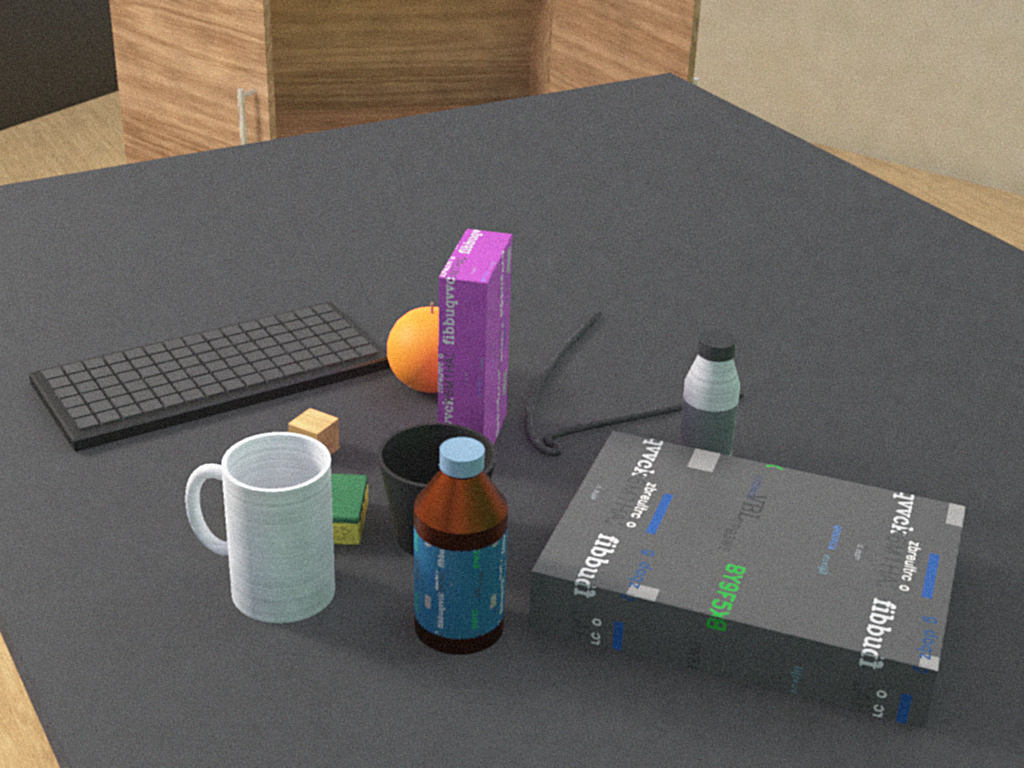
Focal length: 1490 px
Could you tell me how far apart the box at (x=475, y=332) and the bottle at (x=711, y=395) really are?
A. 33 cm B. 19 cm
B
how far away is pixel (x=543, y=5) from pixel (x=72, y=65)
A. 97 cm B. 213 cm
B
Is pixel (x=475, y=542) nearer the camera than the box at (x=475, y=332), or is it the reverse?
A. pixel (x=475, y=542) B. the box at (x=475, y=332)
A
